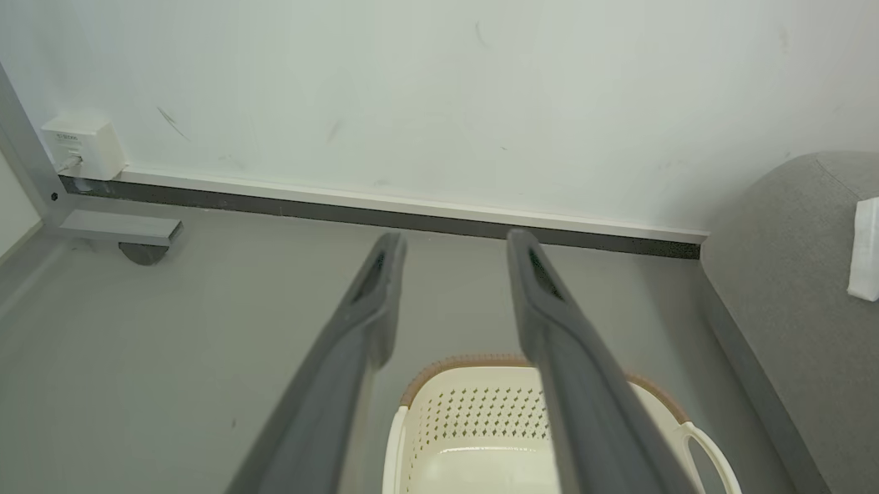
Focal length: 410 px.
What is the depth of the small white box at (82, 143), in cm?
64.9
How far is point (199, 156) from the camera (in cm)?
70.6
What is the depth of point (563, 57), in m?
0.592
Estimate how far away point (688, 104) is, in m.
0.633
